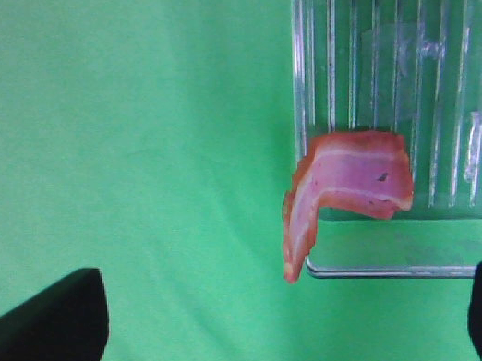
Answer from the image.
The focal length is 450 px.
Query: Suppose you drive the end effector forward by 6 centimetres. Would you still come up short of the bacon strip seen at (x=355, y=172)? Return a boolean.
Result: true
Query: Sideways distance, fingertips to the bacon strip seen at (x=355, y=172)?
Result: The left/right displacement of the bacon strip seen at (x=355, y=172) relative to the tool tip is 3.8 centimetres to the right.
